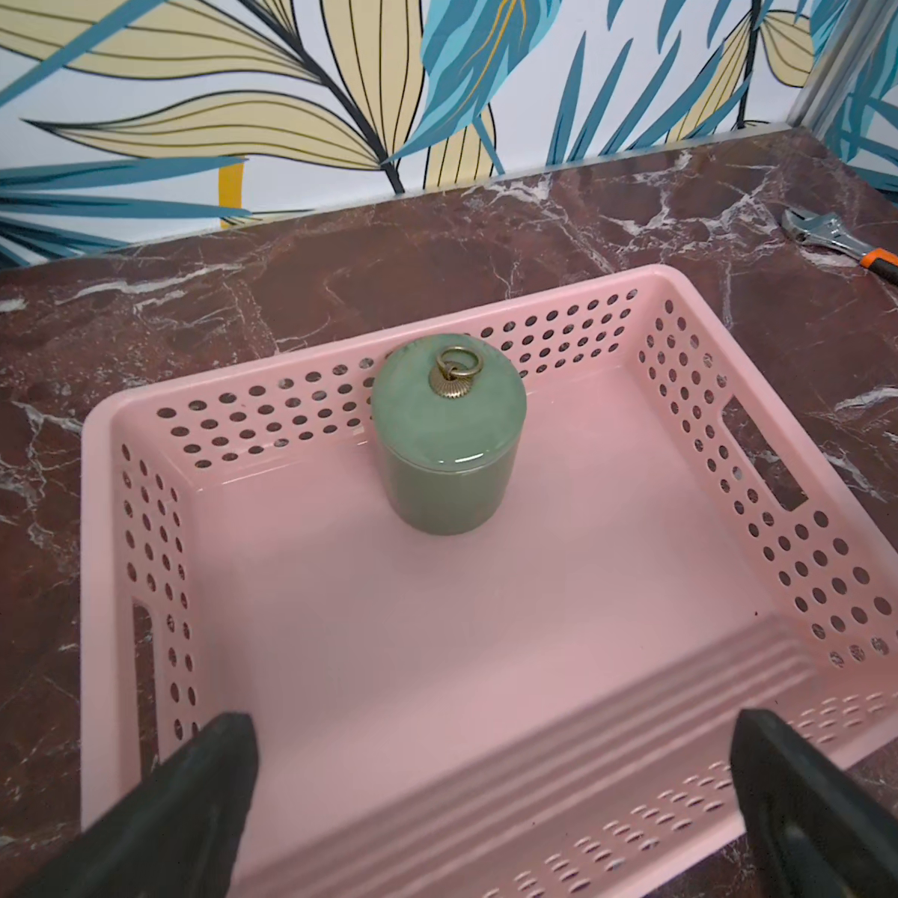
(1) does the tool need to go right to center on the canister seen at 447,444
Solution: No
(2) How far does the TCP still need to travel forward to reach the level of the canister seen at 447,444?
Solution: I'd say 153 mm.
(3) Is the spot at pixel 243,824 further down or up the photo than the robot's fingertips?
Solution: The spot at pixel 243,824 is further down in the photo.
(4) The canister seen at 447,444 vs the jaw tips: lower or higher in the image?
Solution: In the image, the canister seen at 447,444 appears higher than the jaw tips.
